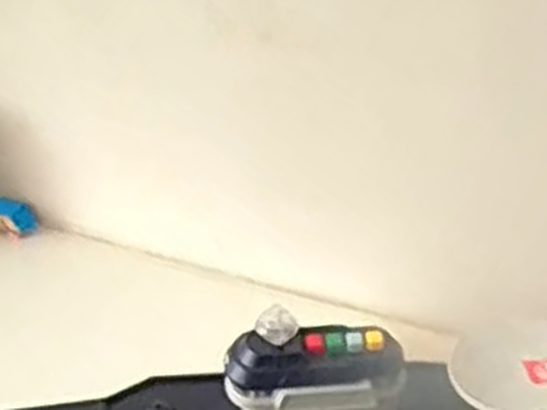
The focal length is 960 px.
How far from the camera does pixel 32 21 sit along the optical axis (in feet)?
2.722

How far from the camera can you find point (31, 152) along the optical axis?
0.984m

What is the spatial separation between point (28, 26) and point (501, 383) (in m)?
0.494

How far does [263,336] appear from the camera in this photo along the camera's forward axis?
686 mm

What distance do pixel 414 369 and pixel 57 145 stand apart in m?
0.436

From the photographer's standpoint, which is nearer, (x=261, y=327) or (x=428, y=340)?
(x=261, y=327)

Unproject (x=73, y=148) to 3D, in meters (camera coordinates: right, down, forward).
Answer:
(-0.202, -0.058, 0.959)

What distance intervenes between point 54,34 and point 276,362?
0.357 metres

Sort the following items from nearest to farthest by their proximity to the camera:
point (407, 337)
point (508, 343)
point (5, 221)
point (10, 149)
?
point (508, 343), point (407, 337), point (5, 221), point (10, 149)

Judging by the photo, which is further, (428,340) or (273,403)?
(428,340)

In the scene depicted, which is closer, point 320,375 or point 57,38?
point 320,375

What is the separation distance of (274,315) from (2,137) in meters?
0.433

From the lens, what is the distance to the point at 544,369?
0.644 meters

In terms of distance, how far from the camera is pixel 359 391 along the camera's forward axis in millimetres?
702

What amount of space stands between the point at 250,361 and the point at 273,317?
0.038 metres

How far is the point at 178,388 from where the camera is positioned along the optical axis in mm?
751

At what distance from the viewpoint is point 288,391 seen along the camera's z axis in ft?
2.274

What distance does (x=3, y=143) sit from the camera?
3.224 feet

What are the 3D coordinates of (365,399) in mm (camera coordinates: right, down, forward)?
(65, 138, 702)

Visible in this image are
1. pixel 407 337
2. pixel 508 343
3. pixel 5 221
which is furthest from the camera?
pixel 5 221

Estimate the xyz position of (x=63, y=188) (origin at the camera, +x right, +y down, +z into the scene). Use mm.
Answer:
(-223, -17, 1007)

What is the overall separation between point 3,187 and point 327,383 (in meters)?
0.482

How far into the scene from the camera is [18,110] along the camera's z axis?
3.080ft
